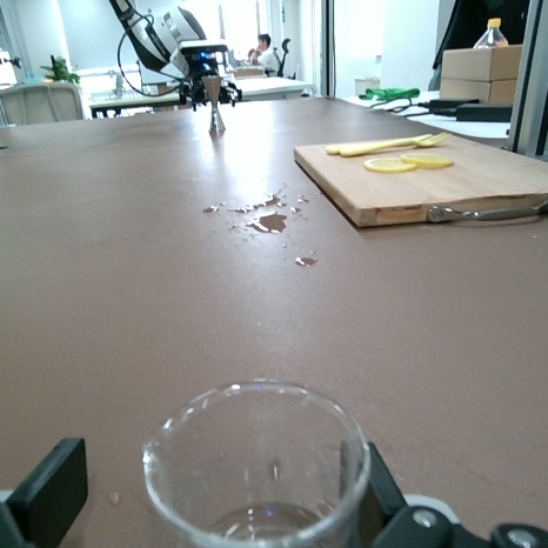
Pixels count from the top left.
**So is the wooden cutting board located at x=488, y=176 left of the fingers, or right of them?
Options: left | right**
right

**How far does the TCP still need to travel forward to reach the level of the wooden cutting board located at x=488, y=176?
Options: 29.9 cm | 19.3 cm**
29.9 cm

